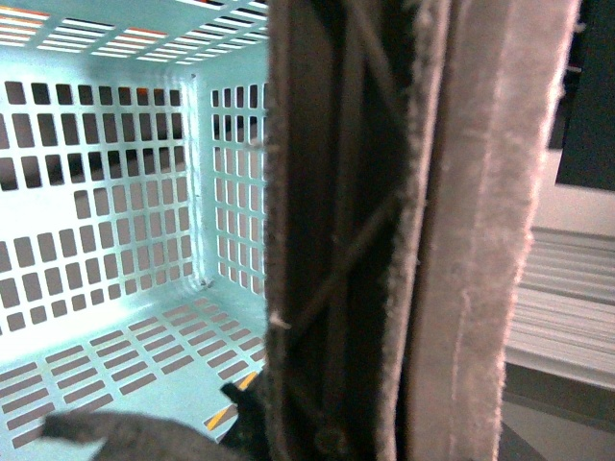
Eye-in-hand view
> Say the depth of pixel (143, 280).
33.6 cm
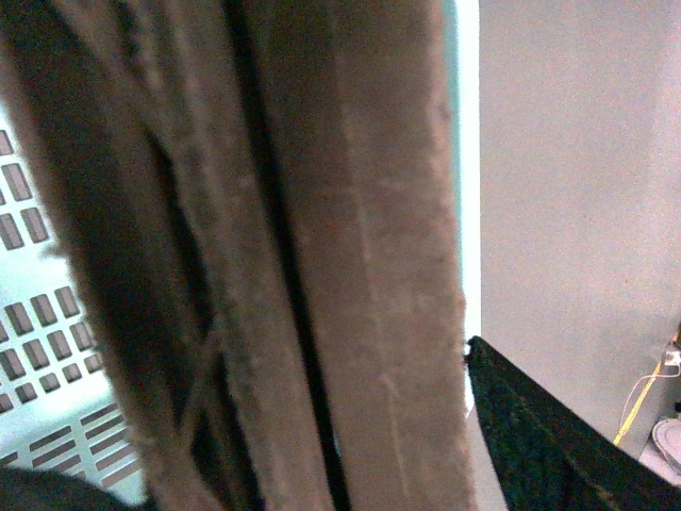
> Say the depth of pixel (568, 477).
6.4 cm
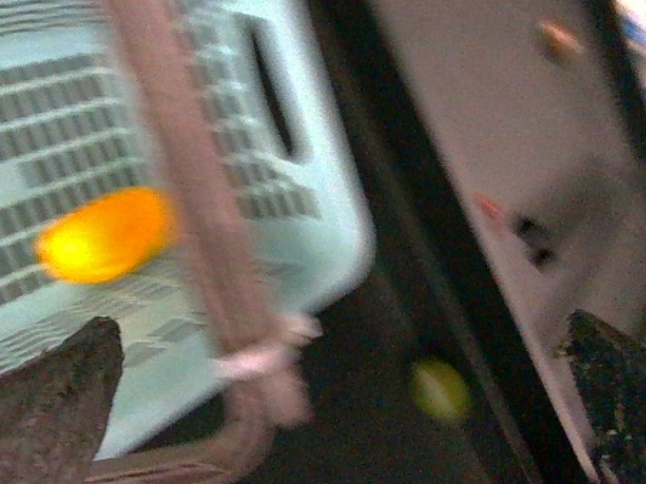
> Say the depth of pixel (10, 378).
7.7 cm
